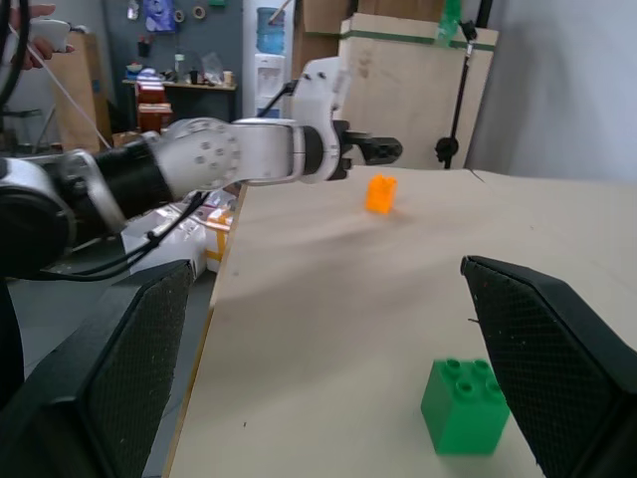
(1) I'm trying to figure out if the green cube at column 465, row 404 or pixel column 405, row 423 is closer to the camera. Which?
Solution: the green cube at column 465, row 404
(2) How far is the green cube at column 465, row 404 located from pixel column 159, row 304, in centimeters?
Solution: 16.5 cm
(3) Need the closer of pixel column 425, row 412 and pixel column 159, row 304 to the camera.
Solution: pixel column 159, row 304
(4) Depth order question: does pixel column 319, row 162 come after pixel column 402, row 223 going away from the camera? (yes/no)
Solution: no
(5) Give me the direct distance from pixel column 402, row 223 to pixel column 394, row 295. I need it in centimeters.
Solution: 16.5 cm
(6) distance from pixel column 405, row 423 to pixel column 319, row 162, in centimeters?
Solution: 23.5 cm
